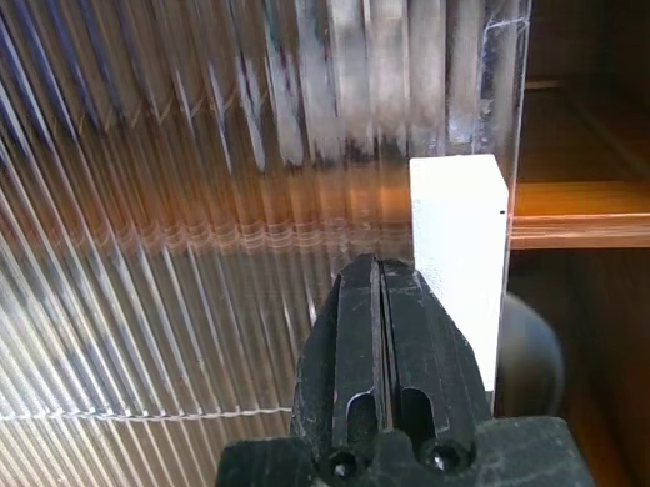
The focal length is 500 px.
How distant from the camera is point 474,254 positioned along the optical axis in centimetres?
10.7

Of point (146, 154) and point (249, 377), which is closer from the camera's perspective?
point (146, 154)

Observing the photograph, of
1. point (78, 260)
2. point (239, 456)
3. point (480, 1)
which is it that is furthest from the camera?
point (78, 260)

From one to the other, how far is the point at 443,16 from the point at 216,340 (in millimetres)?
125

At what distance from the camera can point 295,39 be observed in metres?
0.12

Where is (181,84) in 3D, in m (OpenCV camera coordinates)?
(-0.037, -0.041, 0.124)

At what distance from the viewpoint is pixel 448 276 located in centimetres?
11.2

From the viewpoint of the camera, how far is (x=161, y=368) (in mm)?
186

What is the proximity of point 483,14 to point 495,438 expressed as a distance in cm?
8.1

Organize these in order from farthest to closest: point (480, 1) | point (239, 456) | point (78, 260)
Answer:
point (78, 260) > point (480, 1) > point (239, 456)

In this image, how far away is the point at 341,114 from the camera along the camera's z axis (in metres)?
0.12

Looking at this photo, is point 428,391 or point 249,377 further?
point 249,377

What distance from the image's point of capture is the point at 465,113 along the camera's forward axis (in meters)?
0.11

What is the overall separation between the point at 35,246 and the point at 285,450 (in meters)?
0.13

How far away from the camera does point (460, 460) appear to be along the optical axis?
2.42 inches

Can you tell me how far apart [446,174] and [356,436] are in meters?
0.06

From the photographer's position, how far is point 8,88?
0.13 m

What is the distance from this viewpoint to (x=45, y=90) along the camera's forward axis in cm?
12.6

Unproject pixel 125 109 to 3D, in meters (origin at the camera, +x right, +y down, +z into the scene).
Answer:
(-0.052, -0.035, 0.126)

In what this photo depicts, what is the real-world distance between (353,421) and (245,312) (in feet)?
0.32

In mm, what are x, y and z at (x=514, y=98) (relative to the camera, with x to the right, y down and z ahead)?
(44, -33, 111)

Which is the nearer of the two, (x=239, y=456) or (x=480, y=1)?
(x=239, y=456)
